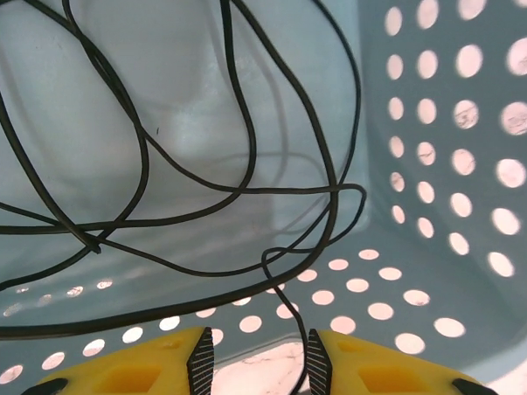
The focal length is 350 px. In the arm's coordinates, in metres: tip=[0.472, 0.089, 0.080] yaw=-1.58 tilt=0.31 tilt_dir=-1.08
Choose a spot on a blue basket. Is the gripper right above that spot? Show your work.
Blue basket: pixel (452, 219)
Going straight down, the gripper lands at: (221, 248)
Offset right in the image ≈ 0.073 m
Offset up in the image ≈ 0.024 m
Image right, in the arm's axes = (cos(yaw), sin(yaw)) = (cos(-1.58), sin(-1.58)) = (-0.009, -1.000)
Image up, in the arm's axes = (-sin(yaw), cos(yaw)) = (1.000, -0.009)
Move = offset right * image right + offset up * image up = 0.073 * (-0.009, -1.000) + 0.024 * (1.000, -0.009) = (0.023, -0.073) m
New position = tip + move = (0.472, 0.089) + (0.023, -0.073) = (0.495, 0.016) m
Length of the move = sqrt(0.023^2 + (-0.073)^2) = 0.077 m
Lined up (within 0.02 m)? 0.077 >= 0.02, so no
